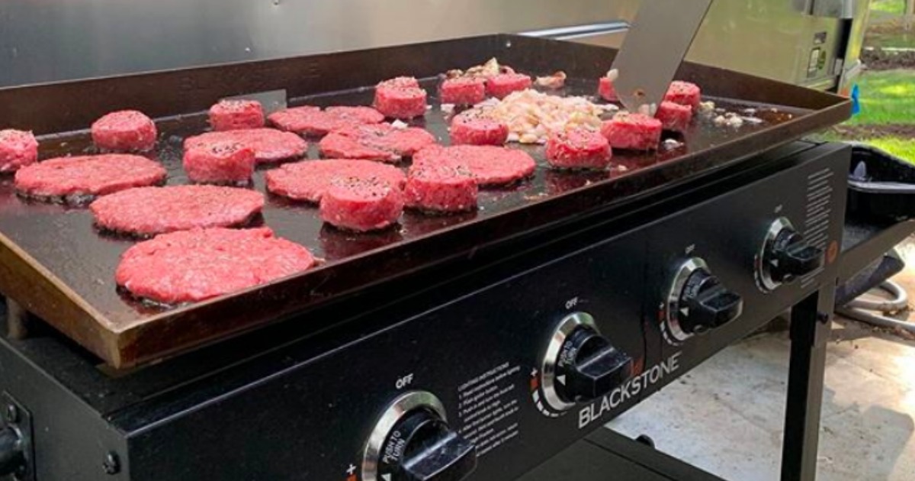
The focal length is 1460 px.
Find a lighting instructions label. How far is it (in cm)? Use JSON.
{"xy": [489, 408], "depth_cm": 102.7}
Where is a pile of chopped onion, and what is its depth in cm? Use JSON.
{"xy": [544, 114], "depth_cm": 137.3}
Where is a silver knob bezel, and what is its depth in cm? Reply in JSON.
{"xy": [554, 356], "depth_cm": 105.9}
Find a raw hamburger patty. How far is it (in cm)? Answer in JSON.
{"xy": [207, 264], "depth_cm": 90.8}
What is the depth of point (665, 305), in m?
1.174
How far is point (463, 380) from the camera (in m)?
1.001
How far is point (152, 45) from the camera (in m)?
1.352
